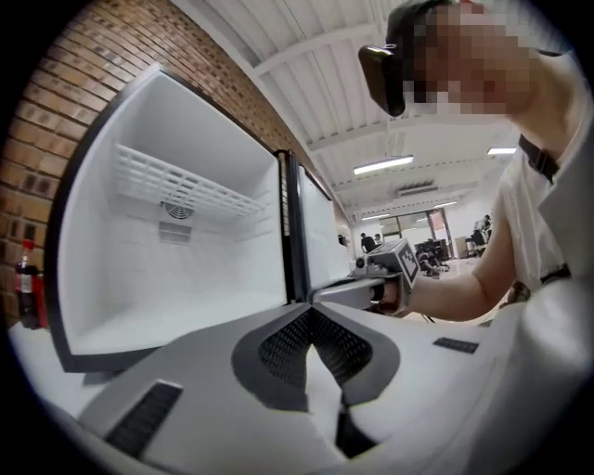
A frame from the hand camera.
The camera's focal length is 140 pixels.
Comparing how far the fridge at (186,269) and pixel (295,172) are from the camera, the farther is pixel (295,172).
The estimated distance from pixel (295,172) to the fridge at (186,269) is 38.4 cm.
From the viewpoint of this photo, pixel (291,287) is 33.7 cm away.
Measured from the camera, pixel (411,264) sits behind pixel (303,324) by 10.8 cm.
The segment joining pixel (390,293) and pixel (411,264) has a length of 6.1 cm.
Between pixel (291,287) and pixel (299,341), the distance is 26.5 cm.
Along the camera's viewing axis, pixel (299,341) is 8.1 cm out.
